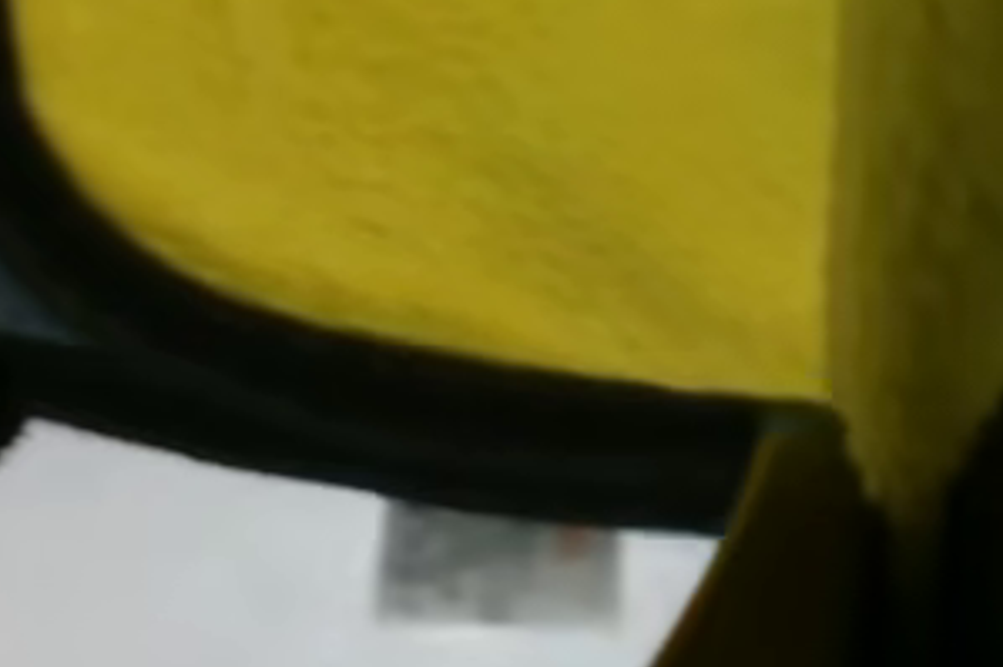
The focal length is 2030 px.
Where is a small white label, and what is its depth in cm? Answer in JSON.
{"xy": [501, 561], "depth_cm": 20.9}
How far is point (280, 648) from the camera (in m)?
0.214
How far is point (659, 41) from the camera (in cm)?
18.8
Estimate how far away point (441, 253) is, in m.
0.194
